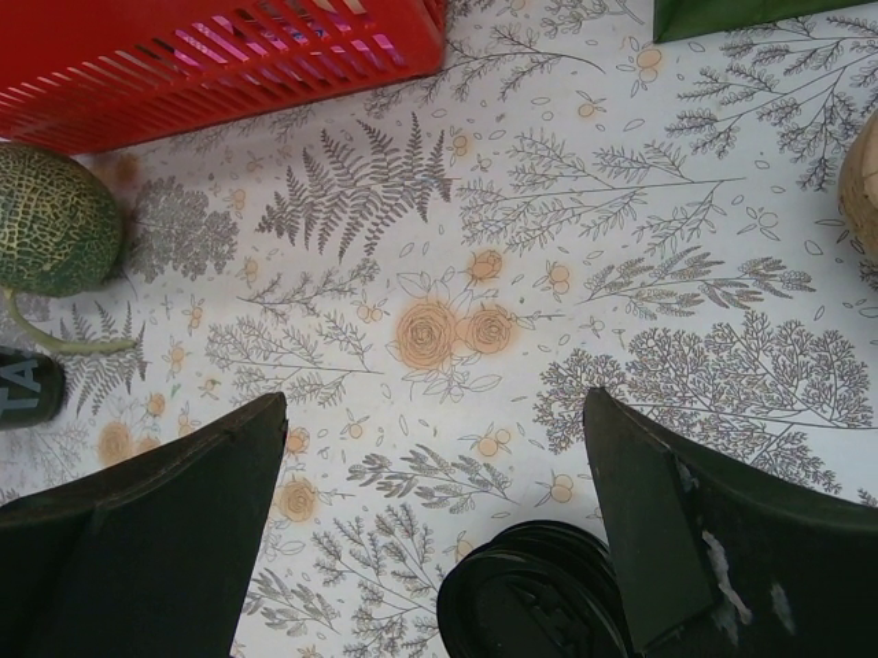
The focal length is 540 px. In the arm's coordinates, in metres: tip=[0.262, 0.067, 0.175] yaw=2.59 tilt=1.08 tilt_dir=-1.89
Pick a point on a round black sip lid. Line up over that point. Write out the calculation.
Round black sip lid: pixel (531, 595)
Where the gripper would land: (556, 412)
Offset right in the image ≈ -0.006 m
Offset up in the image ≈ -0.084 m
Image right, in the arm's axes = (cos(yaw), sin(yaw)) = (cos(2.59), sin(2.59)) = (-0.852, 0.524)
Image up, in the arm's axes = (-sin(yaw), cos(yaw)) = (-0.524, -0.852)
Move = offset right · image right + offset up · image up = -0.006 · (-0.852, 0.524) + (-0.084) · (-0.524, -0.852) = (0.049, 0.068) m
New position = tip + move = (0.262, 0.067) + (0.049, 0.068) = (0.311, 0.135) m
Distance to move = √(0.049² + 0.068²) = 0.084 m
Lined up already (within 0.02 m)? 0.084 ≥ 0.02, so no
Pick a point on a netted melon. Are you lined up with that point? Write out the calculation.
Netted melon: pixel (59, 213)
Where the gripper would land: (556, 412)
Offset right in the image ≈ -0.330 m
Offset up in the image ≈ 0.139 m
Image right, in the arm's axes = (cos(yaw), sin(yaw)) = (cos(2.59), sin(2.59)) = (-0.852, 0.524)
Image up, in the arm's axes = (-sin(yaw), cos(yaw)) = (-0.524, -0.852)
Move = offset right · image right + offset up · image up = -0.330 · (-0.852, 0.524) + 0.139 · (-0.524, -0.852) = (0.208, -0.291) m
New position = tip + move = (0.262, 0.067) + (0.208, -0.291) = (0.470, -0.224) m
Distance to move = √(0.208² + (-0.291)²) = 0.358 m
Lined up (within 0.02 m)? 0.358 ≥ 0.02, so no
